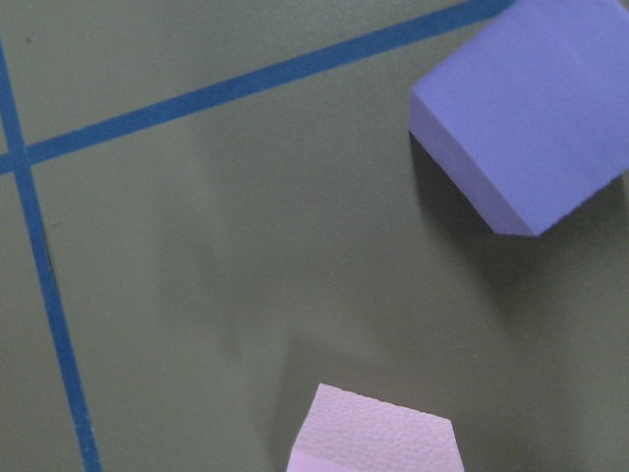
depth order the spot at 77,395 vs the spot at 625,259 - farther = spot at 77,395
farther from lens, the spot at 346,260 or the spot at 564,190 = spot at 346,260
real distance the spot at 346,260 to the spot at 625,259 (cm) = 11.5
